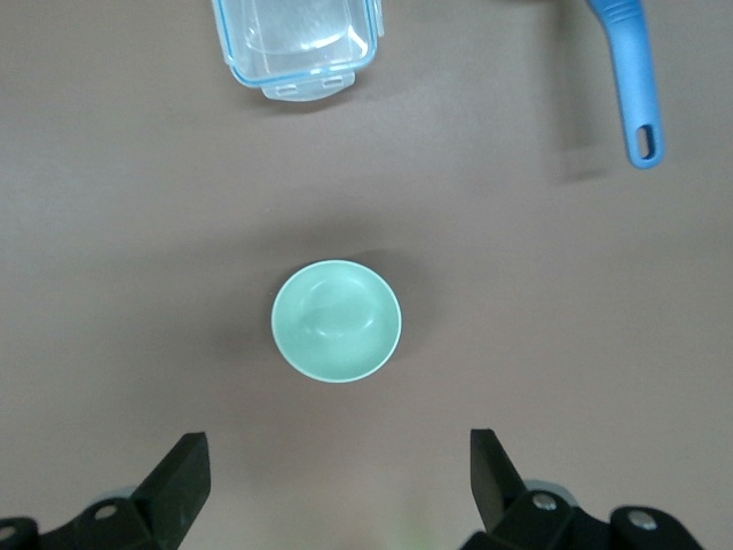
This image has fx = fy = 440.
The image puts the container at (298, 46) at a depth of 39.3 centimeters.
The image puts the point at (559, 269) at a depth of 49.7 centimeters.
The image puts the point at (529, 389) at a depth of 53.3 centimeters.
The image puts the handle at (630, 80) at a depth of 35.6 centimeters.
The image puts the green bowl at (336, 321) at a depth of 49.9 centimeters.
